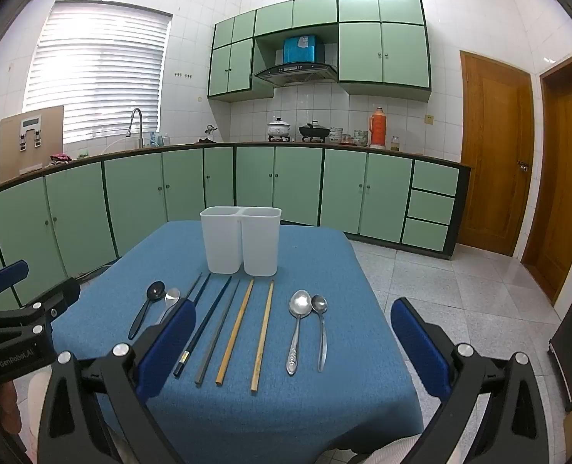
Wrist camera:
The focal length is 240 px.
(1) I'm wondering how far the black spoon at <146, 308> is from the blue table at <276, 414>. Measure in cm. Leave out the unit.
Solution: 27.1
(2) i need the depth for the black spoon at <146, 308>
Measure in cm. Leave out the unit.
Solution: 33.1
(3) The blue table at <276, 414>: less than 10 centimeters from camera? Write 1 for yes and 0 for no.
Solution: 0
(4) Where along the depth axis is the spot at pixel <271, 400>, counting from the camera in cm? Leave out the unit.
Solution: 21.0
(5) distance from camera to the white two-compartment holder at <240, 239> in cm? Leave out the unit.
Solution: 43.8
